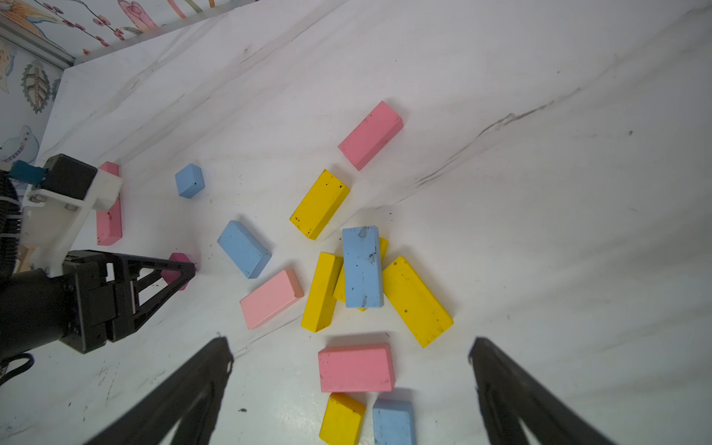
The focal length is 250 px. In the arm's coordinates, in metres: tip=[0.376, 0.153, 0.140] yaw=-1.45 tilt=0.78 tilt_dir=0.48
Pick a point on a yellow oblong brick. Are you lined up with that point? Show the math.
Yellow oblong brick: at (424, 314)
Where the gripper would land if it went straight down: (399, 316)
Error right in the picture ≈ 0.022 m
Error up in the picture ≈ 0.003 m
Picture right, in the arm's axes = (cos(yaw), sin(yaw)) = (cos(-1.45), sin(-1.45)) = (0.121, -0.993)
Picture up, in the arm's axes = (-sin(yaw), cos(yaw)) = (0.993, 0.121)
Move = error right * picture right + error up * picture up = 0.022 * (0.121, -0.993) + 0.003 * (0.993, 0.121) = (0.006, -0.021) m
New position = tip + move = (0.376, 0.153) + (0.006, -0.021) = (0.382, 0.132) m
Distance to move = sqrt(0.006^2 + (-0.021)^2) = 0.022 m
Lined up (within 0.02 m)? 0.022 >= 0.02, so no
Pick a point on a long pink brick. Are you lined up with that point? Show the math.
Long pink brick: at (107, 218)
Where the gripper would land if it went straight down: (399, 316)
Error right in the picture ≈ -0.401 m
Error up in the picture ≈ 0.106 m
Picture right, in the arm's axes = (cos(yaw), sin(yaw)) = (cos(-1.45), sin(-1.45)) = (0.121, -0.993)
Picture up, in the arm's axes = (-sin(yaw), cos(yaw)) = (0.993, 0.121)
Move = error right * picture right + error up * picture up = -0.401 * (0.121, -0.993) + 0.106 * (0.993, 0.121) = (0.057, 0.411) m
New position = tip + move = (0.376, 0.153) + (0.057, 0.411) = (0.433, 0.564) m
Distance to move = sqrt(0.057^2 + 0.411^2) = 0.415 m
Lined up (within 0.02 m)? 0.415 >= 0.02, so no
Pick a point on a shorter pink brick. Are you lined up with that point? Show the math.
Shorter pink brick: at (278, 294)
Where the gripper would land if it went straight down: (399, 316)
Error right in the picture ≈ -0.113 m
Error up in the picture ≈ 0.016 m
Picture right, in the arm's axes = (cos(yaw), sin(yaw)) = (cos(-1.45), sin(-1.45)) = (0.121, -0.993)
Picture up, in the arm's axes = (-sin(yaw), cos(yaw)) = (0.993, 0.121)
Move = error right * picture right + error up * picture up = -0.113 * (0.121, -0.993) + 0.016 * (0.993, 0.121) = (0.002, 0.114) m
New position = tip + move = (0.376, 0.153) + (0.002, 0.114) = (0.378, 0.267) m
Distance to move = sqrt(0.002^2 + 0.114^2) = 0.114 m
Lined up (within 0.02 m)? 0.114 >= 0.02, so no
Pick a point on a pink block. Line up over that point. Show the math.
Pink block: at (382, 124)
Where the gripper would land if it went straight down: (399, 316)
Error right in the picture ≈ -0.006 m
Error up in the picture ≈ 0.162 m
Picture right, in the arm's axes = (cos(yaw), sin(yaw)) = (cos(-1.45), sin(-1.45)) = (0.121, -0.993)
Picture up, in the arm's axes = (-sin(yaw), cos(yaw)) = (0.993, 0.121)
Move = error right * picture right + error up * picture up = -0.006 * (0.121, -0.993) + 0.162 * (0.993, 0.121) = (0.160, 0.026) m
New position = tip + move = (0.376, 0.153) + (0.160, 0.026) = (0.536, 0.179) m
Distance to move = sqrt(0.160^2 + 0.026^2) = 0.162 m
Already lined up (within 0.02 m)? 0.162 >= 0.02, so no
